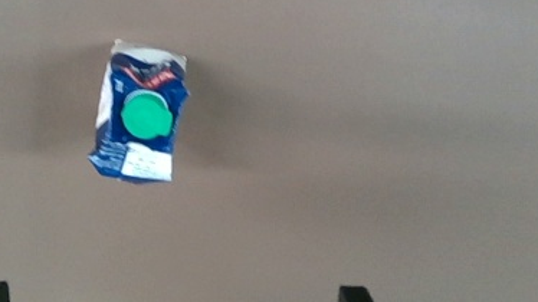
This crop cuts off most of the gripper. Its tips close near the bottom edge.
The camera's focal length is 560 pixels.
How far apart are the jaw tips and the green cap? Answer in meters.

Approximately 0.237 m.

